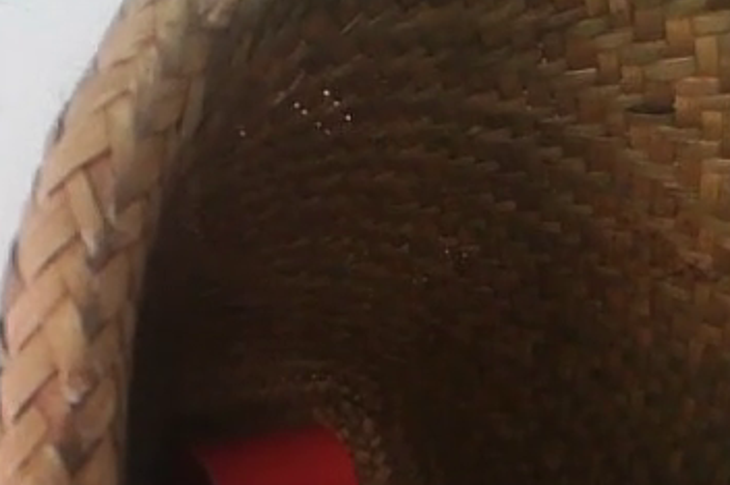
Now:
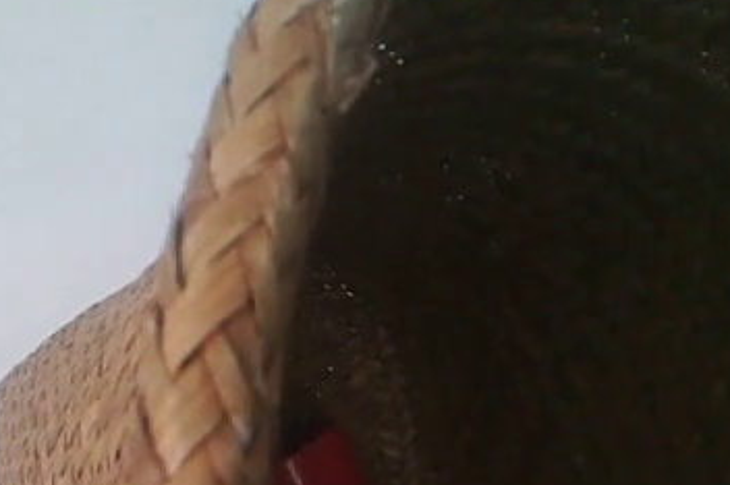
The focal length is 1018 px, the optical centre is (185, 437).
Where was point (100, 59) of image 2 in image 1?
out of view
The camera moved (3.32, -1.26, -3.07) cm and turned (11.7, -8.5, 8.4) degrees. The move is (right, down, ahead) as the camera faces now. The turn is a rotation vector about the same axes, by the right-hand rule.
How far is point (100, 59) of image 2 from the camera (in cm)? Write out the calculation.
Same point in image 1: out of view, so can't triangulate
Depth by eye ~ 54.8 cm
